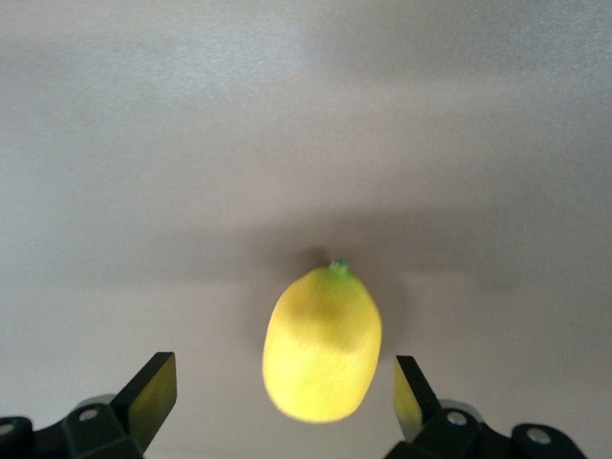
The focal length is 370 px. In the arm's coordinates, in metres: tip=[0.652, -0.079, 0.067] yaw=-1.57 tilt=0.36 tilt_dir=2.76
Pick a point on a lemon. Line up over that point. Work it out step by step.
Lemon: pixel (323, 346)
Where the gripper would land: (294, 340)
Offset right in the image ≈ 0.015 m
Offset up in the image ≈ 0.001 m
Image right, in the arm's axes = (cos(yaw), sin(yaw)) = (cos(-1.57), sin(-1.57)) = (0.001, -1.000)
Image up, in the arm's axes = (-sin(yaw), cos(yaw)) = (1.000, 0.001)
Move = offset right × image right + offset up × image up = 0.015 × (0.001, -1.000) + 0.001 × (1.000, 0.001) = (0.001, -0.015) m
Target = tip + move = (0.652, -0.079) + (0.001, -0.015) = (0.653, -0.094) m
Length of the move = √(0.001² + (-0.015)²) = 0.015 m
Already lined up (within 0.02 m)? 0.015 < 0.02, so yes
